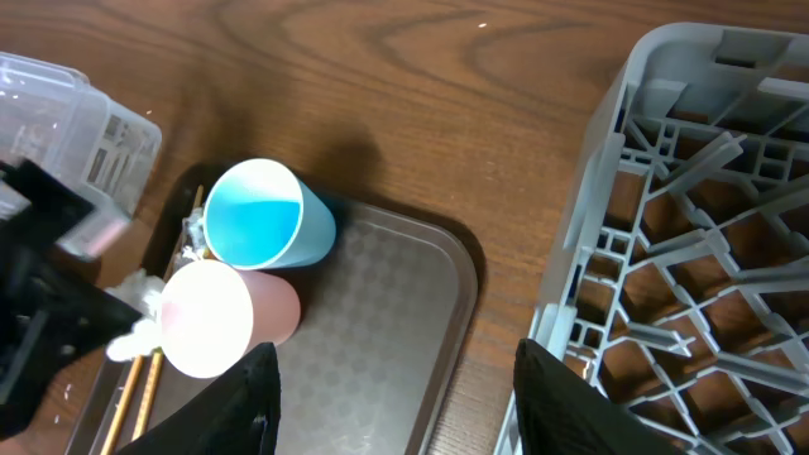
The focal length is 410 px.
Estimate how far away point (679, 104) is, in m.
0.27
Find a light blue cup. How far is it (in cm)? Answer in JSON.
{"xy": [271, 229], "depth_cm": 33.0}
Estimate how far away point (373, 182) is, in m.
0.35
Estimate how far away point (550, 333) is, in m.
0.21
